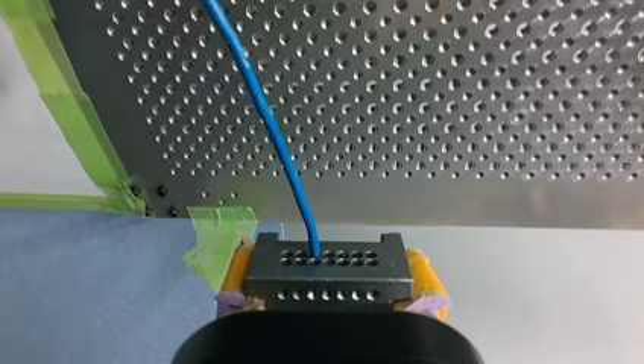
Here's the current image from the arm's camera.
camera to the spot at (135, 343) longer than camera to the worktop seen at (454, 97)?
yes
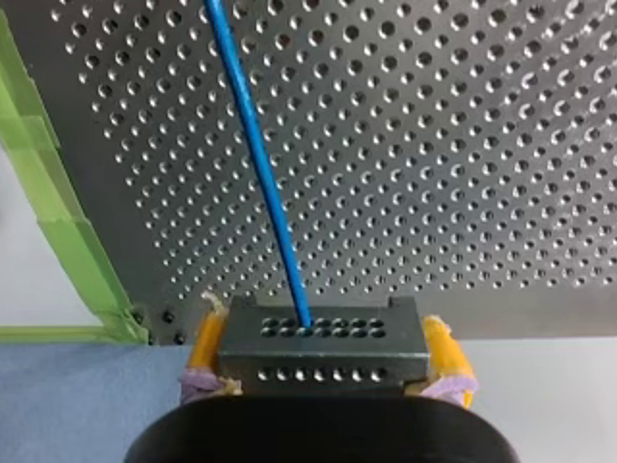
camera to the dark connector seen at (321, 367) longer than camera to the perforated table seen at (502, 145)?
no
